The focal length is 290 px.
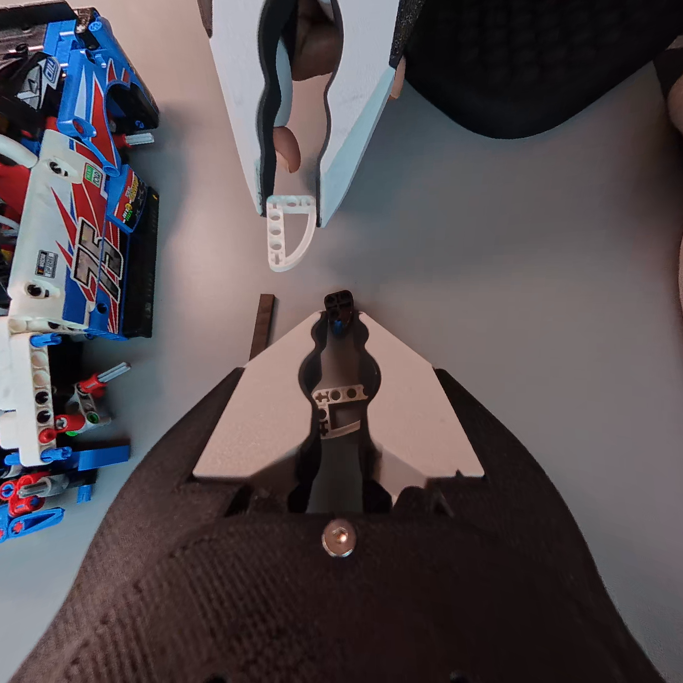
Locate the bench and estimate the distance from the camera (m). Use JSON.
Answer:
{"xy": [517, 297], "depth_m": 0.154}

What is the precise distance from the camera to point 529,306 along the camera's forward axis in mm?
152

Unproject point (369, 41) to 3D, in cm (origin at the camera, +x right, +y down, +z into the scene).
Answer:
(1.0, -11.0, 10.5)

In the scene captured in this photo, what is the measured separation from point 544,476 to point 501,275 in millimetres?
122

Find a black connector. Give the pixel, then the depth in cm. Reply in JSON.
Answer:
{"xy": [337, 302], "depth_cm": 15.3}

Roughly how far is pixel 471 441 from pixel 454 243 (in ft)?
0.415

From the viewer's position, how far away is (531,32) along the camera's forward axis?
17.1 centimetres

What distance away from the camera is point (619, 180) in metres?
0.166

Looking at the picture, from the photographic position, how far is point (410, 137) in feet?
0.601

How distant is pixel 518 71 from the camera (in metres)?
0.165

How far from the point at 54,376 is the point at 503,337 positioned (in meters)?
0.223

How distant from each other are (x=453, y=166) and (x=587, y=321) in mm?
116

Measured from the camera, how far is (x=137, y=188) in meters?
0.170

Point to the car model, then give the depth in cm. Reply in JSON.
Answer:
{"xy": [71, 221], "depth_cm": 13.7}

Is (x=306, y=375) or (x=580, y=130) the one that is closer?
(x=306, y=375)

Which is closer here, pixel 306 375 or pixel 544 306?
pixel 306 375

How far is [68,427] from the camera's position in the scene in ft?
0.411

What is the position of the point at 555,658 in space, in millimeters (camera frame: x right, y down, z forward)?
(29, 42, 38)

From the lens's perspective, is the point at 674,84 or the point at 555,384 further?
the point at 674,84

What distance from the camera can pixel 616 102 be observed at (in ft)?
0.586
